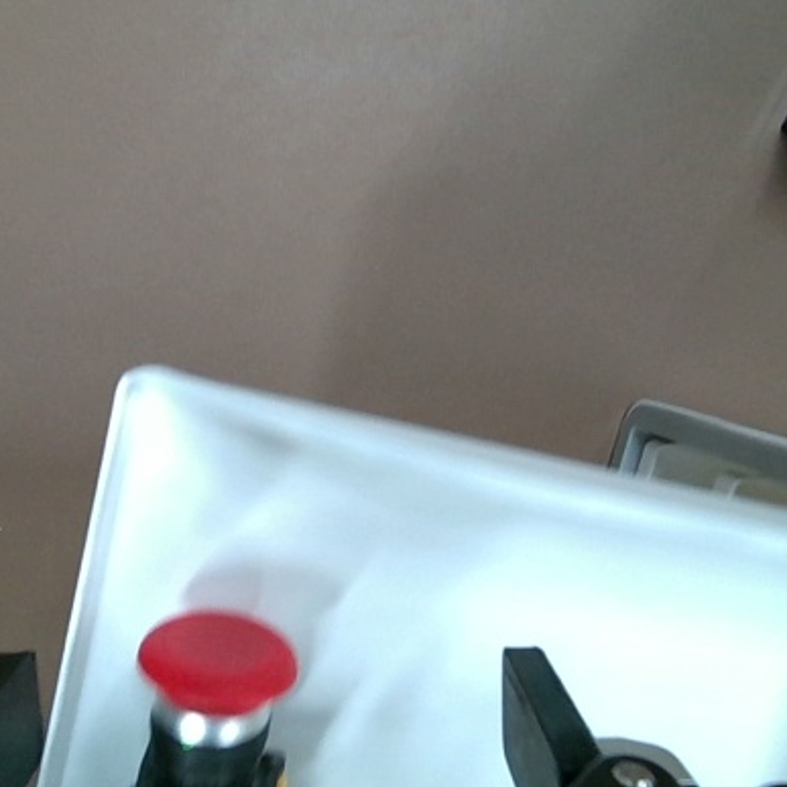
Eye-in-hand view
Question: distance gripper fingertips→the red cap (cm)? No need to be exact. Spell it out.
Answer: Eight centimetres

